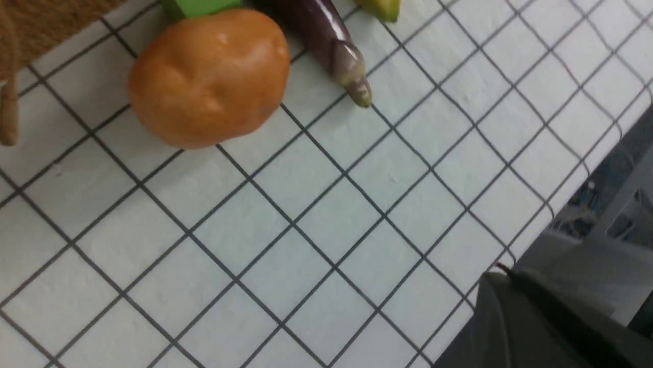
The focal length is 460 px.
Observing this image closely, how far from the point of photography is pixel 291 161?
0.312 meters

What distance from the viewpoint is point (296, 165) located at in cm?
31.3

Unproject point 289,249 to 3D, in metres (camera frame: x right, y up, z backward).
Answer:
(-0.027, -0.039, -0.301)

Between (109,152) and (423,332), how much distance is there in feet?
0.765

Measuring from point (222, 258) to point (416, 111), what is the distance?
0.175 metres

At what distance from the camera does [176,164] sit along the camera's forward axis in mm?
293

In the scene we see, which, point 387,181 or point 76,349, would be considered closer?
point 76,349

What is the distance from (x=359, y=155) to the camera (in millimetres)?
326

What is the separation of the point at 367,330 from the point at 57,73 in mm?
252

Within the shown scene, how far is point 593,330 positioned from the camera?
9.1cm

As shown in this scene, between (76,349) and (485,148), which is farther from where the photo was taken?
(485,148)

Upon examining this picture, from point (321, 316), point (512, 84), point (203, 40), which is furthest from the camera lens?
point (512, 84)

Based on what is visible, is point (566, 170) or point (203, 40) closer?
point (203, 40)

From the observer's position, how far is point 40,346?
259 millimetres

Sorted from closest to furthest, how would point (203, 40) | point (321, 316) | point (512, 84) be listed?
point (203, 40), point (321, 316), point (512, 84)

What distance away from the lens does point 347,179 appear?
0.321m

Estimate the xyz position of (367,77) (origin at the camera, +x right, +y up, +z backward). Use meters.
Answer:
(0.028, 0.082, -0.339)

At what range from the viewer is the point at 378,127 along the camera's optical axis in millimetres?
334

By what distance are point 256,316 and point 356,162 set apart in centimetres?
12.3

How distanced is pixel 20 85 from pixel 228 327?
19.1 cm

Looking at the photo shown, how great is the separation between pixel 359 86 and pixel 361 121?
0.106ft

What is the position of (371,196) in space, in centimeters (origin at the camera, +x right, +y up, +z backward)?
(2.9, -0.5, -32.3)

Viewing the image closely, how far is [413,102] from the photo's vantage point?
1.133ft
